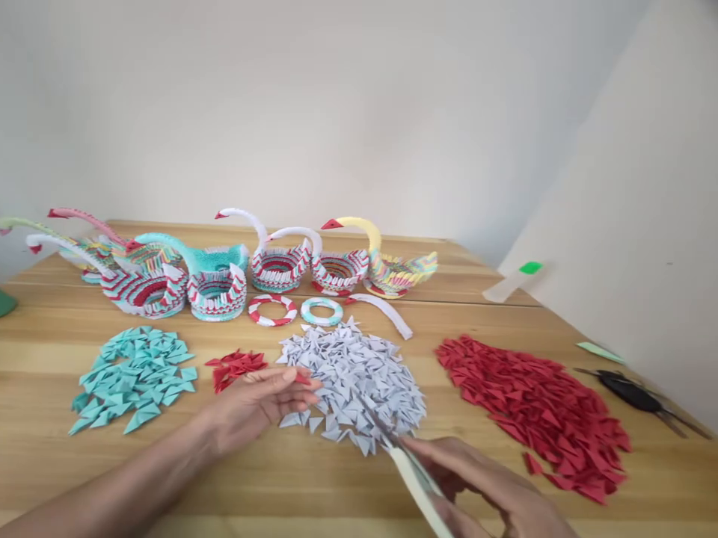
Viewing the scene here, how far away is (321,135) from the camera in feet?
1.87

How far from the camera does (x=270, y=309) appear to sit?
17.50 inches

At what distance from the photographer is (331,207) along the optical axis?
0.66m

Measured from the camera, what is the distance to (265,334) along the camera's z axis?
1.290ft

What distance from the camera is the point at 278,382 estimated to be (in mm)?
242

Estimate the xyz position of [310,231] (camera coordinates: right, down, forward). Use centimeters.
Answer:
(-8.5, -8.9, 41.5)

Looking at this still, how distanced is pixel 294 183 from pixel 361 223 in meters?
0.28

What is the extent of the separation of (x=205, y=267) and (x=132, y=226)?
407 millimetres

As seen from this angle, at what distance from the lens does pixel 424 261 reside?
0.59 metres

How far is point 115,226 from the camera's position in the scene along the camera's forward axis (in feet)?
1.75

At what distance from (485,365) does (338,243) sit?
463mm

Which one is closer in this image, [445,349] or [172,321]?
[172,321]

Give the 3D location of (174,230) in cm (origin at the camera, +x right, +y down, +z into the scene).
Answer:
(-58.1, -16.8, 62.0)

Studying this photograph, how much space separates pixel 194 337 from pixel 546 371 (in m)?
0.57

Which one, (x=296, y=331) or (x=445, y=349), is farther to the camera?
(x=445, y=349)

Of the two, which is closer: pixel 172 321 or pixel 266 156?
pixel 172 321

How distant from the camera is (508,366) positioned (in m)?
0.48

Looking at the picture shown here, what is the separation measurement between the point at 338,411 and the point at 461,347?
28.0cm

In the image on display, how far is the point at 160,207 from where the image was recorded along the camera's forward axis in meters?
0.54

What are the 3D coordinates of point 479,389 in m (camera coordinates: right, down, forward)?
(0.168, 0.239, 0.426)

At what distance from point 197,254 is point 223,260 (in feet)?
0.19
